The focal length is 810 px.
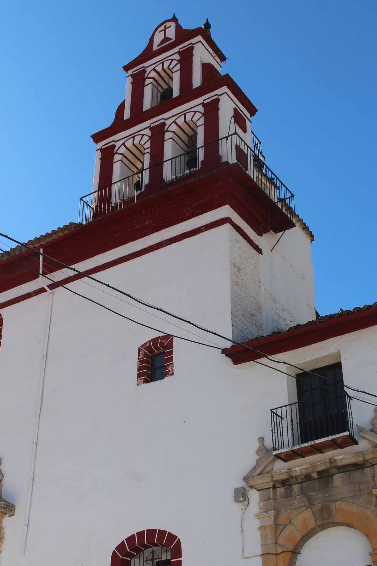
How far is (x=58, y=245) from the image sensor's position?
59.0 feet

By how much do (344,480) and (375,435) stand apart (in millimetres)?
826

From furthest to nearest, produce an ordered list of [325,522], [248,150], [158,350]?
[248,150]
[158,350]
[325,522]

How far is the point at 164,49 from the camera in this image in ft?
67.3

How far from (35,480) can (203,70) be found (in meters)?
10.1

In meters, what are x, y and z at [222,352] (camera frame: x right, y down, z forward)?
(0.60, 1.22, 14.26)

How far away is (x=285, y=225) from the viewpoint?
682 inches

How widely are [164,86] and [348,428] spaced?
1143 centimetres

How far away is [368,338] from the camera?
510 inches

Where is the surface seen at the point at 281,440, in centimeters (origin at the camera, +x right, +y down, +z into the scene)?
(147, 248, 1281)

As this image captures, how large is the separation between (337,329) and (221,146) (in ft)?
18.9

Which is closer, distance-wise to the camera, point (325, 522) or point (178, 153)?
point (325, 522)

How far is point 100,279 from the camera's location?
55.1 ft

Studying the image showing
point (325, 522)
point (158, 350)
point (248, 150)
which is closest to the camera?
point (325, 522)

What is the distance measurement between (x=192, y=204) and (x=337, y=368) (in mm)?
4865

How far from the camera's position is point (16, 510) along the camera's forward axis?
1503 cm

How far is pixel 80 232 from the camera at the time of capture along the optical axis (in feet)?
57.7

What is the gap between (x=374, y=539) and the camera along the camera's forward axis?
11311mm

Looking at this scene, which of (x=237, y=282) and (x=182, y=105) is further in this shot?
(x=182, y=105)

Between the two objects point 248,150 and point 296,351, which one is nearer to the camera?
point 296,351

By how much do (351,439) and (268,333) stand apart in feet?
13.6

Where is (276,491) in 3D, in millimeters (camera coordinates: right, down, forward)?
(1356, 3215, 12509)

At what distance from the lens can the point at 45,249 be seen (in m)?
18.2
